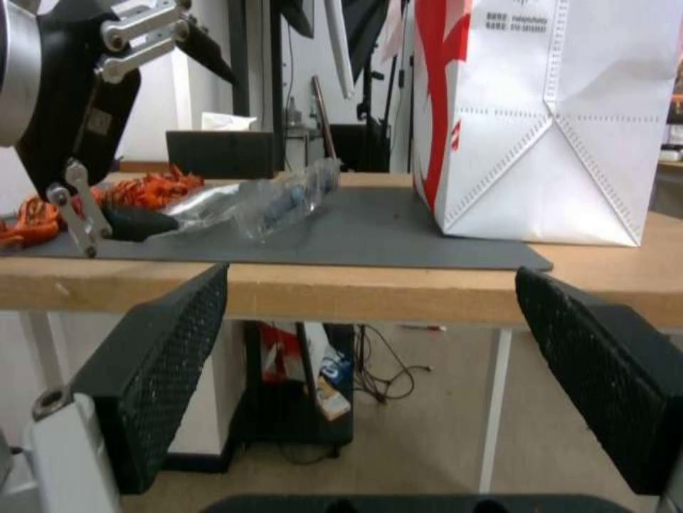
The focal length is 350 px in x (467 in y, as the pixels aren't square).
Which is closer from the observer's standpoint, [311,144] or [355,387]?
[355,387]

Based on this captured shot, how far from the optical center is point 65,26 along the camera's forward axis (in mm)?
190

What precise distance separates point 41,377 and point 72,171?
3.366ft

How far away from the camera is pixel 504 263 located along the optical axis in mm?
298

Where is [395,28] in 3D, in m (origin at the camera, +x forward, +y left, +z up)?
(0.411, -0.063, 0.208)

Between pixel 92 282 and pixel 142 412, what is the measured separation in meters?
0.253

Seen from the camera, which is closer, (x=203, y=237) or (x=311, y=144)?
(x=203, y=237)

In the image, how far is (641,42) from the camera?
31.1 centimetres

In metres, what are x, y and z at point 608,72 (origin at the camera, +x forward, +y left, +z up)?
(0.320, -0.249, 0.132)

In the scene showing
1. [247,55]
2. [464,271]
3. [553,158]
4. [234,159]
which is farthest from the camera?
[247,55]

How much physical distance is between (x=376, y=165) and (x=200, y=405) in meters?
1.394

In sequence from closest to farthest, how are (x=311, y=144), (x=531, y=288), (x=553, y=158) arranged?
(x=531, y=288), (x=553, y=158), (x=311, y=144)

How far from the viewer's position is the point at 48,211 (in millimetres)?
353

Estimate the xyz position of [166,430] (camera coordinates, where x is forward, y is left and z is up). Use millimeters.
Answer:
(81, 42, -30)

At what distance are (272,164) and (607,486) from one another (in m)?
1.283

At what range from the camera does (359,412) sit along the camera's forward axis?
1.368 meters

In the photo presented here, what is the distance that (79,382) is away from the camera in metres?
0.068

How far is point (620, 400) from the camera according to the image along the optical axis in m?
0.077

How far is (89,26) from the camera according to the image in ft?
0.625

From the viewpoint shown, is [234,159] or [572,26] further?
[234,159]

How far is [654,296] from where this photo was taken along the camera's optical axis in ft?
0.830

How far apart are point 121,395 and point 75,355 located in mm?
1244

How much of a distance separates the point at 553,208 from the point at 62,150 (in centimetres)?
41.5
